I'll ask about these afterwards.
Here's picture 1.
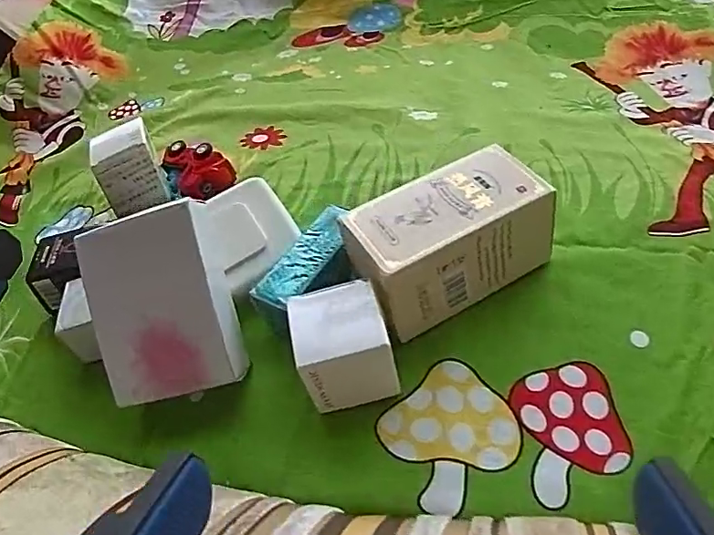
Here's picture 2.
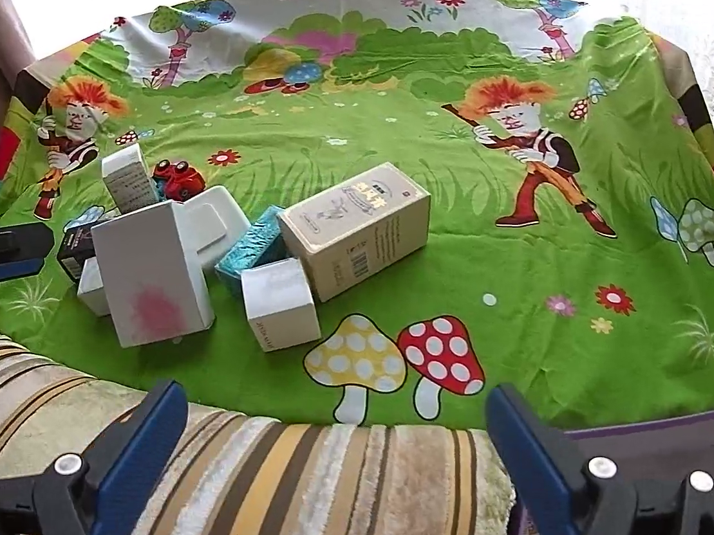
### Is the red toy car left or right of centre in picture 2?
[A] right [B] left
B

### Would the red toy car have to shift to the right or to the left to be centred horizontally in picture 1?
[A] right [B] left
A

